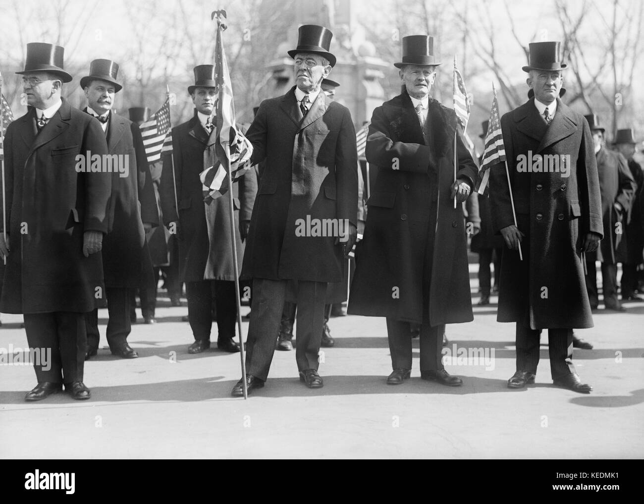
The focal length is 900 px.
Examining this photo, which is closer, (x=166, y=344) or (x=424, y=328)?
(x=424, y=328)

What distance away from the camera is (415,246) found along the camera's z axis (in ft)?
23.0

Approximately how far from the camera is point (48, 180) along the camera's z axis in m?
6.47

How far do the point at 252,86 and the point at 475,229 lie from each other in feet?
53.0

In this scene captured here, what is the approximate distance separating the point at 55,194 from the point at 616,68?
14644 mm

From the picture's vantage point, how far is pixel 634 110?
2917 centimetres

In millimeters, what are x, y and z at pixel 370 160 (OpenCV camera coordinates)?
(379, -708, 7004)

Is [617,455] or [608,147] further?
[608,147]

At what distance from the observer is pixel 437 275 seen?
6973 millimetres

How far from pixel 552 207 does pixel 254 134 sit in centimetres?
232

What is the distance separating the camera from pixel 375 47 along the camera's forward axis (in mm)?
26984

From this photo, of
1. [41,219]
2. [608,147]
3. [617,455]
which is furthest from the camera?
[608,147]

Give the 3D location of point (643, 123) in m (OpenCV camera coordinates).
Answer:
(12.24, -4.91, 34.38)

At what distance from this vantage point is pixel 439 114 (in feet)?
23.2

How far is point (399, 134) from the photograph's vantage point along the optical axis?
23.1 feet

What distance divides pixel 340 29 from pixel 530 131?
13.9m

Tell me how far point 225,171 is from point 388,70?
2048 centimetres

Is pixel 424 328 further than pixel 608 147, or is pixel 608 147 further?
pixel 608 147

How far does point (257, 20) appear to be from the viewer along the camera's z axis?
1026 inches

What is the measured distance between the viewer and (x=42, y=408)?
6.18 meters

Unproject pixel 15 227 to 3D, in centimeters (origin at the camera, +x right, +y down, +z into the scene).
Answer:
(-224, -18, 657)

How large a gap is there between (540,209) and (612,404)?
4.99ft

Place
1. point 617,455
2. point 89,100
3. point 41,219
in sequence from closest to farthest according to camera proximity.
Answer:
point 617,455 → point 41,219 → point 89,100
